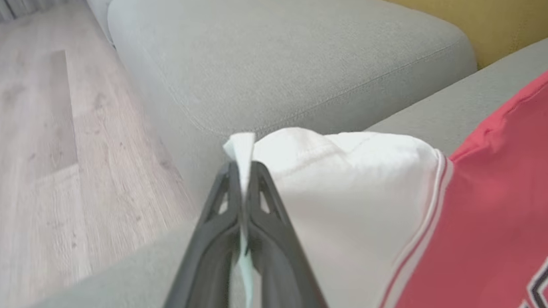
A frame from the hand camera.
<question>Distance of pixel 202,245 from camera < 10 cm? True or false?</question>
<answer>true</answer>
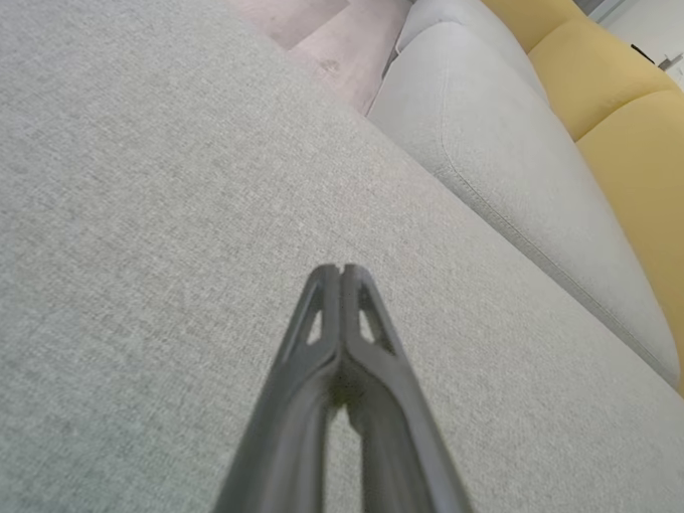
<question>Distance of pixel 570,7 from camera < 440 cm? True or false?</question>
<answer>true</answer>
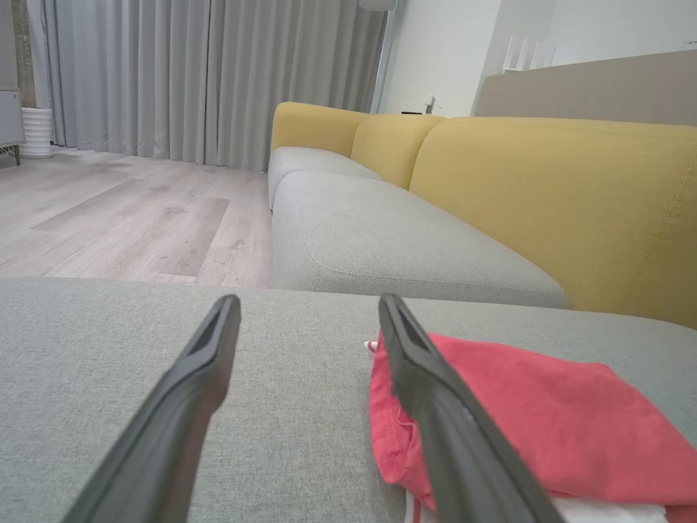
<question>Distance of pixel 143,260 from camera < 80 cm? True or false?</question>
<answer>false</answer>
